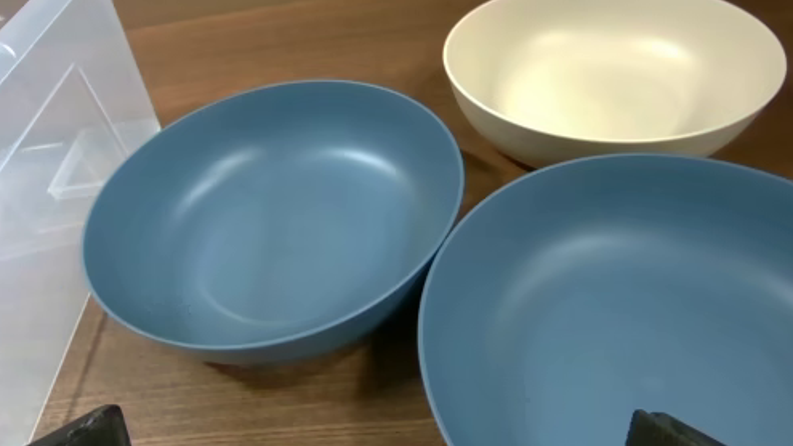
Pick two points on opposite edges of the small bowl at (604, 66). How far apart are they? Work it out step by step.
Real size ~ 19.1 cm
Edges: (450, 80), (784, 58)
Size in the image = sqrt((784 - 450)**2 + (80 - 58)**2) = 335 px
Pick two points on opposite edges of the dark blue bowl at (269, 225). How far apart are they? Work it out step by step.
Real size ~ 18.9 cm
Edges: (87, 272), (462, 178)
Size in the image = sqrt((462 - 87)**2 + (272 - 178)**2) = 387 px
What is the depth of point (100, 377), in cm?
26.1
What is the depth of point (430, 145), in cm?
29.9
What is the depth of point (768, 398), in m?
0.218
